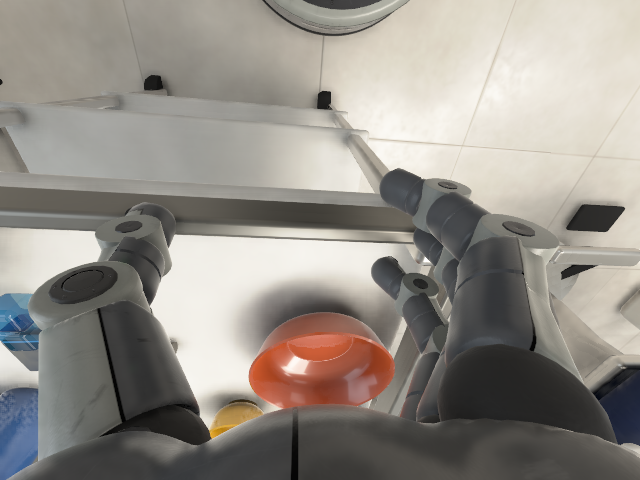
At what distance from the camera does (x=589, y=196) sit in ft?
3.994

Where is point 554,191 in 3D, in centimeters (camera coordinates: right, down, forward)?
(108.2, -22.4, 119.3)

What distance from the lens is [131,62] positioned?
0.851 m

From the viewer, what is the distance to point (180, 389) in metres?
0.067

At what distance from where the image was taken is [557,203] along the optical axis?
122.9cm

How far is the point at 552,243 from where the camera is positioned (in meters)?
0.080

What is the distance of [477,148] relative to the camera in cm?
106.6

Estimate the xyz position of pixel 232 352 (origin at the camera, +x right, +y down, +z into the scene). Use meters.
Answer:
(-0.107, 0.137, 0.316)

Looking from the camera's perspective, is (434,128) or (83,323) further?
(434,128)

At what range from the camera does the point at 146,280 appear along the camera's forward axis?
10.3cm

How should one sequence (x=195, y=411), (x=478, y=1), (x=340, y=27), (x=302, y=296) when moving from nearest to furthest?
(x=195, y=411) < (x=302, y=296) < (x=340, y=27) < (x=478, y=1)

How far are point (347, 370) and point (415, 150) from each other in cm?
97.3

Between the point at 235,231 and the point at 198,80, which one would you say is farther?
the point at 198,80

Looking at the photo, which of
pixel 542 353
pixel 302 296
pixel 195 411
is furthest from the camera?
pixel 302 296

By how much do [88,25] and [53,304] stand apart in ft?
3.844

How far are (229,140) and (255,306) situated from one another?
337 mm

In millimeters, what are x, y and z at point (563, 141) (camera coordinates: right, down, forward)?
(1006, -407, 1069)

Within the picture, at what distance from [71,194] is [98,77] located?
1.043 metres

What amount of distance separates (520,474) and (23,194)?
0.258 metres

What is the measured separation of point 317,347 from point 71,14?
119.7 centimetres

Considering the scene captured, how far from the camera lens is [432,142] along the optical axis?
3.422ft

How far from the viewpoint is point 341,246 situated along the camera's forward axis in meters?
0.238
